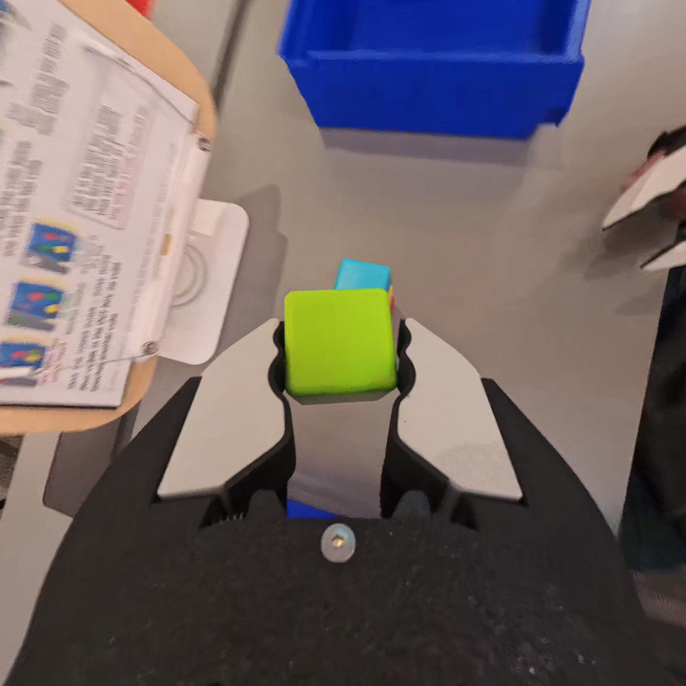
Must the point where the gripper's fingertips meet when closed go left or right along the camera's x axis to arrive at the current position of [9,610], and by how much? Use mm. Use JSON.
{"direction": "left", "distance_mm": 473}

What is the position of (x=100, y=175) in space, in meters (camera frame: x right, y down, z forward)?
(-0.189, -0.130, 0.223)

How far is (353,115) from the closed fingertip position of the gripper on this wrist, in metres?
0.34

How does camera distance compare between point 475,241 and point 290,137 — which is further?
point 290,137

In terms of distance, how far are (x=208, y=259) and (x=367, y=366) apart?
37.2 cm

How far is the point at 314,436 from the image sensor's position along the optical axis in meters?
0.35

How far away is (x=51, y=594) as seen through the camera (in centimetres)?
4.6

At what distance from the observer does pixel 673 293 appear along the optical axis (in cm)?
38.9

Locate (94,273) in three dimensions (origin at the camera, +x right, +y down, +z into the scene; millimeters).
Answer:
(-196, -55, 227)

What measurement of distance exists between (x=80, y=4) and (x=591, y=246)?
0.49m

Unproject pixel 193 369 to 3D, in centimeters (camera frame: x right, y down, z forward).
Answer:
(-20.2, 3.6, 38.9)

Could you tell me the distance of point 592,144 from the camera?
322 millimetres

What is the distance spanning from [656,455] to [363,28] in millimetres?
677

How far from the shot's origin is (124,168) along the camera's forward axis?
0.767 ft

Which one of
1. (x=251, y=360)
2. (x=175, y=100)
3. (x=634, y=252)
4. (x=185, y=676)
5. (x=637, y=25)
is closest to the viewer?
(x=185, y=676)

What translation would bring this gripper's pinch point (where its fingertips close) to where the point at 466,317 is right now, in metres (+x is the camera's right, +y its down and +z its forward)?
(0.143, -0.020, 0.187)

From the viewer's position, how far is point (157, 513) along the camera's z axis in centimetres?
5.7

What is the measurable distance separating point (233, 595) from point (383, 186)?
403 mm

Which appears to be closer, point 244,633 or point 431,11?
point 244,633

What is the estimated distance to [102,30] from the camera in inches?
8.59

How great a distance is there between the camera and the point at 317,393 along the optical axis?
103 millimetres

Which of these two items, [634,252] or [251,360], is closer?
[251,360]

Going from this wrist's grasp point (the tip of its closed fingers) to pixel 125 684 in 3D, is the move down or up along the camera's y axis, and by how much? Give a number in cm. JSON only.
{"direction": "down", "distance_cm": 5.2}

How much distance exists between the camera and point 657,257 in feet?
0.75

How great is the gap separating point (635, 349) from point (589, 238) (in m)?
0.13

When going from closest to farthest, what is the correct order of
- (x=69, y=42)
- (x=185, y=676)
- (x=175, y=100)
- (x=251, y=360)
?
(x=185, y=676)
(x=251, y=360)
(x=69, y=42)
(x=175, y=100)

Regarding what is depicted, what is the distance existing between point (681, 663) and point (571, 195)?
4.466 ft
